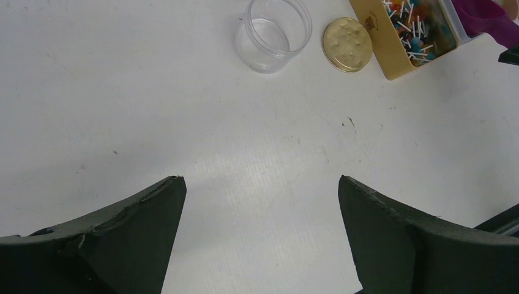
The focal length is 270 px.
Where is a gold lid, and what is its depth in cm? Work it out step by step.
Position in the image: (346, 40)
Edges: (328, 26), (366, 64)
Size in pixels = √((366 - 328)² + (64 - 26)²) = 54 px
Physical size ≈ 8.1 cm
Depth = focal length · physical size / size in pixels = 270 · 8.1 / 54 = 40.5 cm
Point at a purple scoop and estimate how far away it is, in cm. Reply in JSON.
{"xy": [481, 15], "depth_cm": 38.2}
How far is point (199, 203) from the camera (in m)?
0.32
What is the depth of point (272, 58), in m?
0.35
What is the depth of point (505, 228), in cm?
46.8
